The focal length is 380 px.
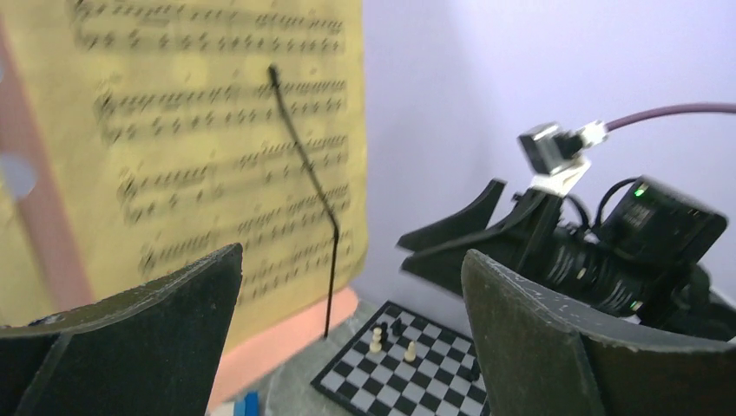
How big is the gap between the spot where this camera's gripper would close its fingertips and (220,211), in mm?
118

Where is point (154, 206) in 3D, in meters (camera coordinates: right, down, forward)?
(-0.114, -0.002, 0.199)

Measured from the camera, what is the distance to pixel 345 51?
0.917 feet

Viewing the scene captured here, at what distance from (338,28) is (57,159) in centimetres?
19.2

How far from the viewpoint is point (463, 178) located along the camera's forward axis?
0.758 metres

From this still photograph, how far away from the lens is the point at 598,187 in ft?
2.127

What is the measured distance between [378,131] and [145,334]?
0.780 m

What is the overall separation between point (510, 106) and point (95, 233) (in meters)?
0.653

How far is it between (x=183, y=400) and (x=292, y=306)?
0.200 metres

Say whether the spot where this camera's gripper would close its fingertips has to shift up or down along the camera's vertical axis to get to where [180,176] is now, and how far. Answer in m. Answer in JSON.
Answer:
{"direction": "up", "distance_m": 0.036}

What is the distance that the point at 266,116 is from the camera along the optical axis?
240 mm

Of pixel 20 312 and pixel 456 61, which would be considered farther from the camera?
pixel 456 61

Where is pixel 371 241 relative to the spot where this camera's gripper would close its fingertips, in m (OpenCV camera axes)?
(0.016, 0.061, 0.803)

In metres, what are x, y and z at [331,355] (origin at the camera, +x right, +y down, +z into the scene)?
(-0.077, 0.318, 0.818)

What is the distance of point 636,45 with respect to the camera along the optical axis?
0.551 metres

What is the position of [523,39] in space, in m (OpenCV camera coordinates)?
(0.263, -0.288, 0.625)

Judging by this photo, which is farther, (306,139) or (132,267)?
(306,139)

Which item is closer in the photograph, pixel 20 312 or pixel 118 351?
pixel 118 351

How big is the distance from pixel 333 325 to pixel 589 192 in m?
0.567

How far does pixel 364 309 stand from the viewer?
37.75 inches

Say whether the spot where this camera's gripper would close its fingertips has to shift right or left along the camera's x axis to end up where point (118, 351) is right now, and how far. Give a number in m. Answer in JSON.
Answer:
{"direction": "left", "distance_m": 0.045}

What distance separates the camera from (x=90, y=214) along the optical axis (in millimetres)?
177

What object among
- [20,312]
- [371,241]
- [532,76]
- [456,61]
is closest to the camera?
[20,312]

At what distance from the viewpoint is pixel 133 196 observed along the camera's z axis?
190 mm

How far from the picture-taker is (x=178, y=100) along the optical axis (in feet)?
0.644

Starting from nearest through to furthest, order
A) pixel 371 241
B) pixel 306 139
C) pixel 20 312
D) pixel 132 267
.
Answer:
pixel 20 312, pixel 132 267, pixel 306 139, pixel 371 241

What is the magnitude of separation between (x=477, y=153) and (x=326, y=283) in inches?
19.75
